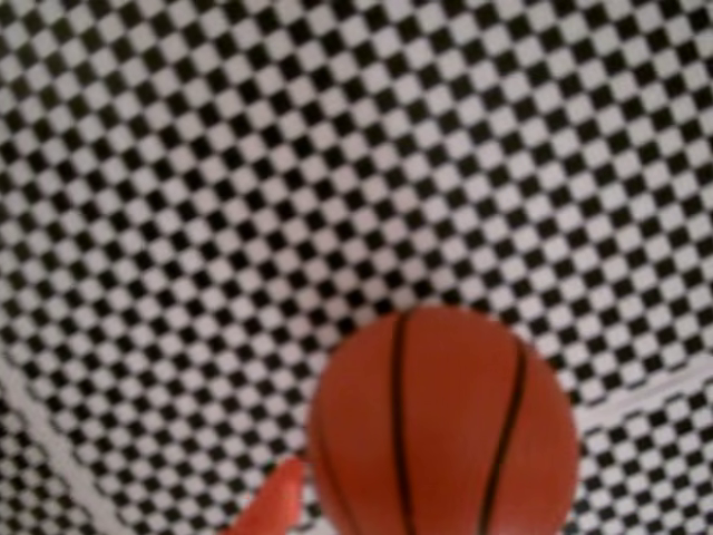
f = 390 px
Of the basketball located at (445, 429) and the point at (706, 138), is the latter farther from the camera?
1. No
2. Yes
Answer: 2. Yes
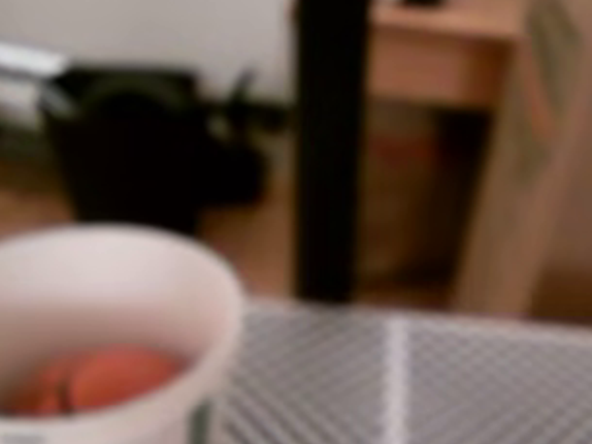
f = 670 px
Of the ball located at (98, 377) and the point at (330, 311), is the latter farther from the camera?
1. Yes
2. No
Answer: 1. Yes
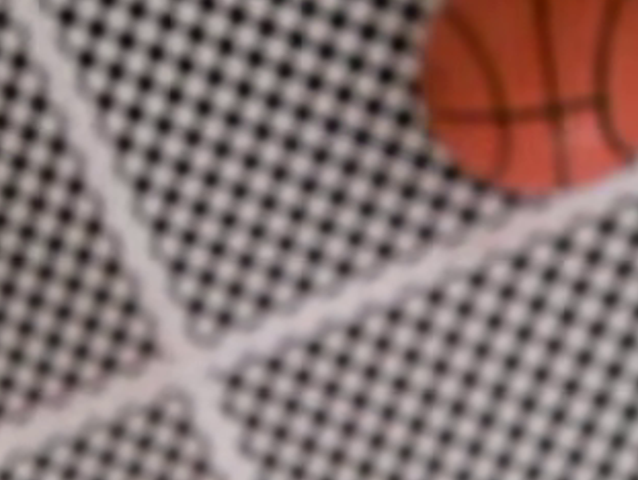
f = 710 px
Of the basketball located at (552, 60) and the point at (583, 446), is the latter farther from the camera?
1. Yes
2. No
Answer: 1. Yes
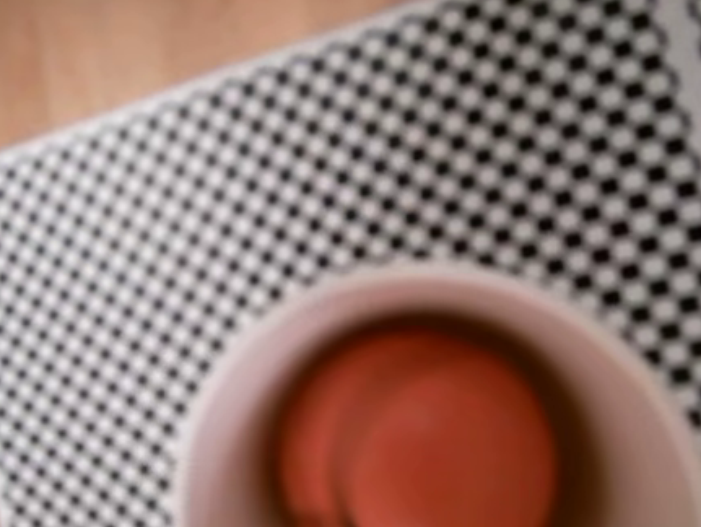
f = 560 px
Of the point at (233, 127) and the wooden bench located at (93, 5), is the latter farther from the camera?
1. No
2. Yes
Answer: 2. Yes
